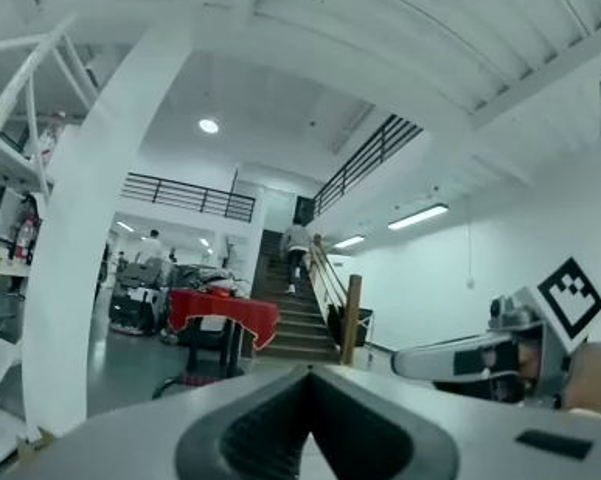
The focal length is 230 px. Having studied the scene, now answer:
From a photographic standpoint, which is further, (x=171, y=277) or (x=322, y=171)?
(x=322, y=171)

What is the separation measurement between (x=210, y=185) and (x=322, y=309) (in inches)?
208.10

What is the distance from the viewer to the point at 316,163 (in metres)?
7.094

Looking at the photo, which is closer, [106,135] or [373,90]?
[106,135]

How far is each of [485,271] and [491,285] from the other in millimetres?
205

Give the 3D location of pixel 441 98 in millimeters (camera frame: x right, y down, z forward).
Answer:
(1163, -1195, 1623)

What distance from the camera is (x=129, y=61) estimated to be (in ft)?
3.156

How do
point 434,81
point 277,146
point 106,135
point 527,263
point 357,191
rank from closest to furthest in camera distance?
point 106,135
point 434,81
point 527,263
point 357,191
point 277,146

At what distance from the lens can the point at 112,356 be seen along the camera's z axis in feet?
5.715

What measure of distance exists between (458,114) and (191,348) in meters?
3.224

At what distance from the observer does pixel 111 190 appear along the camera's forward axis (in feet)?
3.164

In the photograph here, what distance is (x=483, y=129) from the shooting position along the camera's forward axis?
158.9 cm

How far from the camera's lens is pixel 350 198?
4036 millimetres

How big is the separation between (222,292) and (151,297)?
1.455 m

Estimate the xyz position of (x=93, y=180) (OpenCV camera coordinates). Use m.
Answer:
(-0.934, -0.276, 0.863)

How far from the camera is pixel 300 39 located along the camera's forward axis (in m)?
1.353

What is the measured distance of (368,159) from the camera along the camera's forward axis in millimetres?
3867

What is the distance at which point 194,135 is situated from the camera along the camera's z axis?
6.344 m

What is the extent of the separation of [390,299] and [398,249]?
984 mm

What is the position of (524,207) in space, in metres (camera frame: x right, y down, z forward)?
(2.609, -0.415, 2.109)

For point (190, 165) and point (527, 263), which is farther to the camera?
point (190, 165)

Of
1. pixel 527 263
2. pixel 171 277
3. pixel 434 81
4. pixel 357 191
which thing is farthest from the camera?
pixel 357 191

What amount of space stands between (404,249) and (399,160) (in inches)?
79.04
